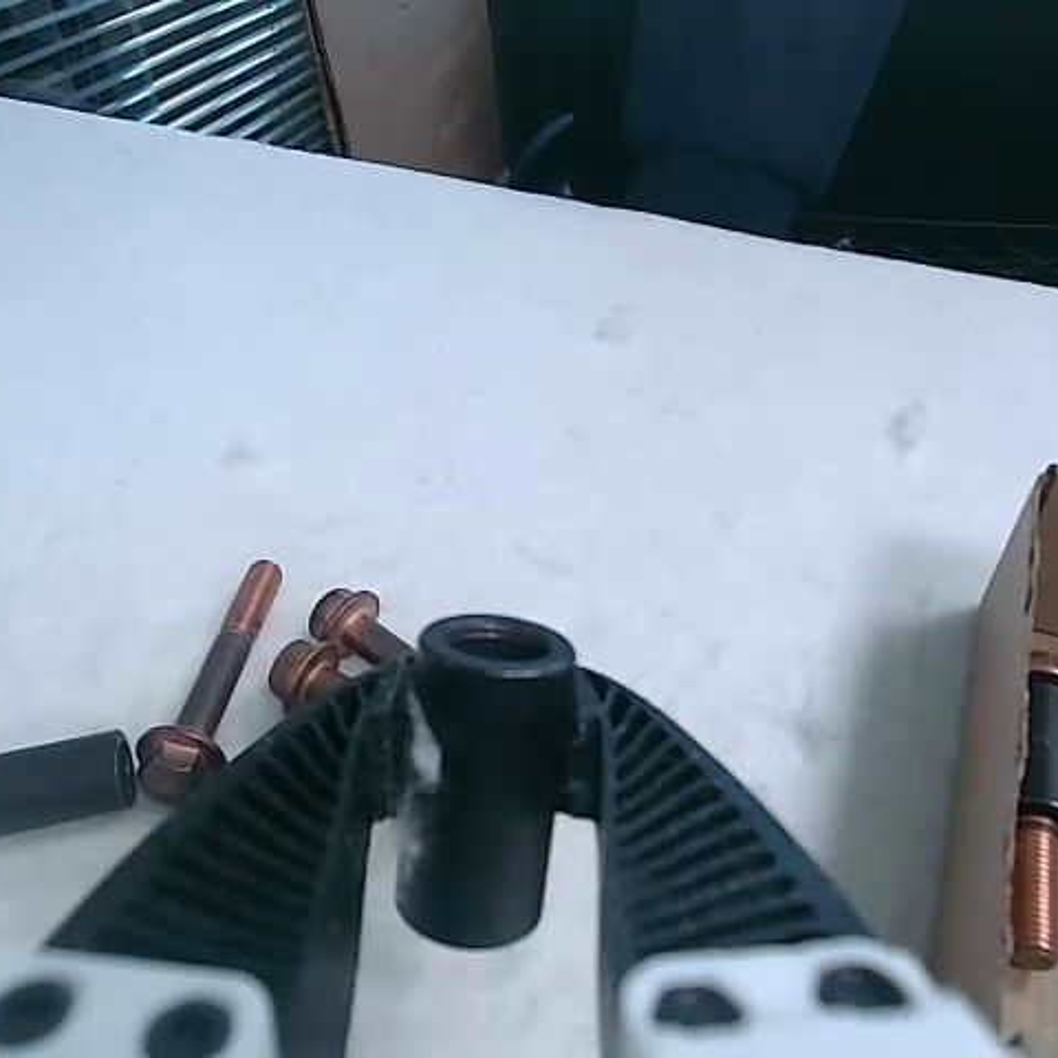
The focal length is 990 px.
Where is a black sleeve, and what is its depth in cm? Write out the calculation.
Position in the image: (483, 770)
Endpoints: (480, 949), (502, 617)
Size in the image = √((502 - 480)² + (949 - 617)²) = 333 px
Actual size ≈ 4.4 cm
Distance from the camera = focal length · actual size / size in the image = 990 · 4.4 / 333 = 13.1 cm
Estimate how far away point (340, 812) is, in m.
0.103
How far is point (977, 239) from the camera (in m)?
0.678
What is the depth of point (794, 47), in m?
0.493
